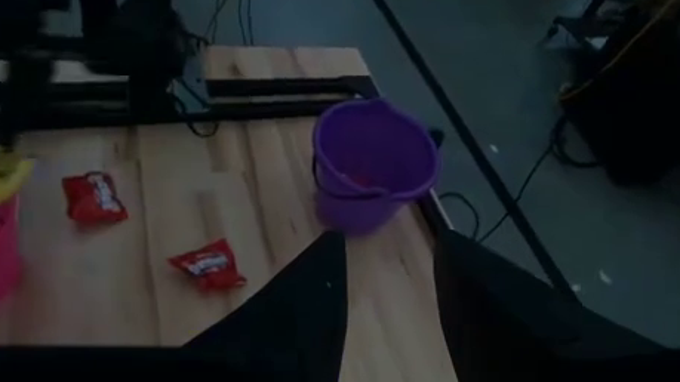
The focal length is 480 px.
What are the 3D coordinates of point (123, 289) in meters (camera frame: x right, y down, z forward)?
(-0.245, 0.111, 0.555)

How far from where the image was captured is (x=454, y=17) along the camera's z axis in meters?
3.027

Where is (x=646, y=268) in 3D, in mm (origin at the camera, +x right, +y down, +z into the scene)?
(1300, 329, 2020)

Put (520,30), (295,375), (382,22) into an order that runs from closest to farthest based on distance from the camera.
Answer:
(295,375) < (382,22) < (520,30)

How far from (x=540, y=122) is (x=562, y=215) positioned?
25.22 inches

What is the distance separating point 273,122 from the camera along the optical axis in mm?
782

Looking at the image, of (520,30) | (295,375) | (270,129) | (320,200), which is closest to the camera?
(295,375)

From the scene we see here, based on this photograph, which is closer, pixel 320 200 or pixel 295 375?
pixel 295 375

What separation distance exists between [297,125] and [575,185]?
188.2 centimetres

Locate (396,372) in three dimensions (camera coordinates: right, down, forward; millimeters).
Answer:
(66, 212, 573)

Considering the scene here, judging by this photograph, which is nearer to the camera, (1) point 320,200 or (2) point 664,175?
(1) point 320,200

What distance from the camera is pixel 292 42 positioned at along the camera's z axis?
2389mm

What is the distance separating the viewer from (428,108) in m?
2.341

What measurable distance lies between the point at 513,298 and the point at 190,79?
2.460 ft

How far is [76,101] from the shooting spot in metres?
0.686

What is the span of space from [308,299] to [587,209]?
2386 millimetres

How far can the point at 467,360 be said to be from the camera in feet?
0.284

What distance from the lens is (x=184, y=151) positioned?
2.287ft

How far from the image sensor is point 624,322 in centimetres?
180.9

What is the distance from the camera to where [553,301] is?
0.071m

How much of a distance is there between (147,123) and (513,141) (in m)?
2.000

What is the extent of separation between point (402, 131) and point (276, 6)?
7.015 feet
